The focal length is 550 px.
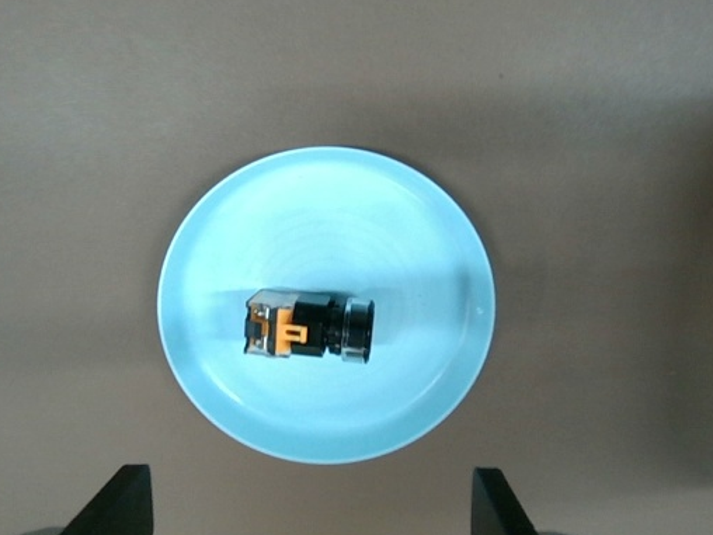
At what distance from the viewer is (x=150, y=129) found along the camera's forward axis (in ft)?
0.947

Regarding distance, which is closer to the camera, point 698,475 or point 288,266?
point 288,266

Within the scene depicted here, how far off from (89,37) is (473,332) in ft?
0.844

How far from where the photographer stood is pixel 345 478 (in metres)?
0.354

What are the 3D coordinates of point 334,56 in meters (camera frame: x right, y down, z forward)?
(-0.011, -0.108, 0.284)

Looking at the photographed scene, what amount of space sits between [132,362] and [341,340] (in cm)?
13.6

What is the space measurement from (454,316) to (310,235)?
9.5 centimetres

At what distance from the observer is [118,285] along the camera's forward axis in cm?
31.1

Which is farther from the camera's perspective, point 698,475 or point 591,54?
point 698,475

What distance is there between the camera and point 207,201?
282mm

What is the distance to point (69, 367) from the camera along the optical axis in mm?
322

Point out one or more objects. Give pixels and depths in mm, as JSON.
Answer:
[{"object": "switch", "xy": [309, 329], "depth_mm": 279}]

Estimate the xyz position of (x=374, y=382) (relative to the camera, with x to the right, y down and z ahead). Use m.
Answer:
(0.011, 0.070, 0.329)

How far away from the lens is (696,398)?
351 millimetres

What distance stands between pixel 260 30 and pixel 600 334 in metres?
0.262

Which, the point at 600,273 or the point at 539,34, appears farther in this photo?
the point at 600,273

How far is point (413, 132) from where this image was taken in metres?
0.297

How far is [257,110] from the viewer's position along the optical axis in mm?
289
